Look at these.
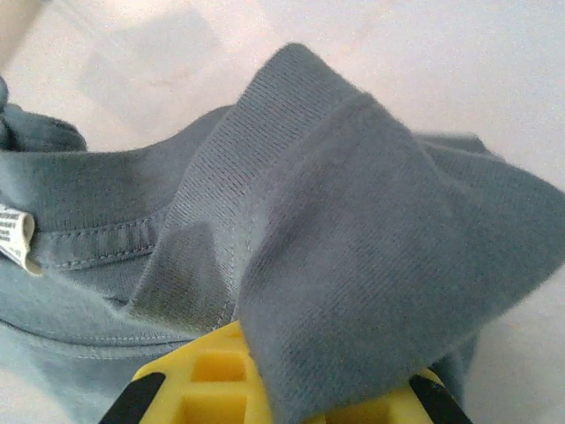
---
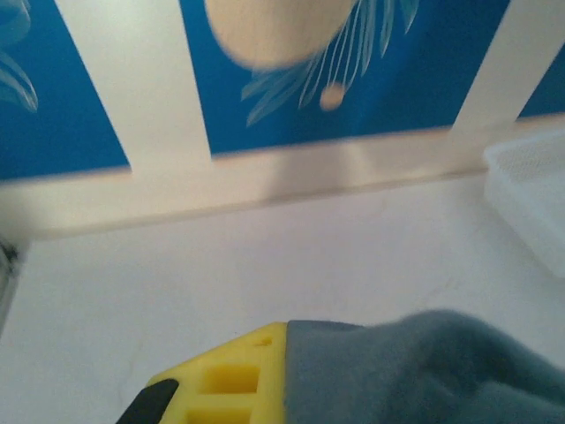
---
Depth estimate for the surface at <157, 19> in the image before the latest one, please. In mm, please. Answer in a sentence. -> From the lens, the surface at <157, 19> in the image before the latest one is about 363 mm away.
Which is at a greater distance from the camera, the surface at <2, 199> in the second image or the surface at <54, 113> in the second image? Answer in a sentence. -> Of the surface at <2, 199> in the second image and the surface at <54, 113> in the second image, the more remote from the camera is the surface at <2, 199> in the second image.
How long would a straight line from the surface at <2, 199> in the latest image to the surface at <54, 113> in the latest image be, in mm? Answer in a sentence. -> distance from the surface at <2, 199> in the latest image to the surface at <54, 113> in the latest image is roughly 194 mm
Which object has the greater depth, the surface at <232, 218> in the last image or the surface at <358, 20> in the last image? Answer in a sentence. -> Given the surface at <232, 218> in the last image and the surface at <358, 20> in the last image, the farther one from the lens is the surface at <232, 218> in the last image.
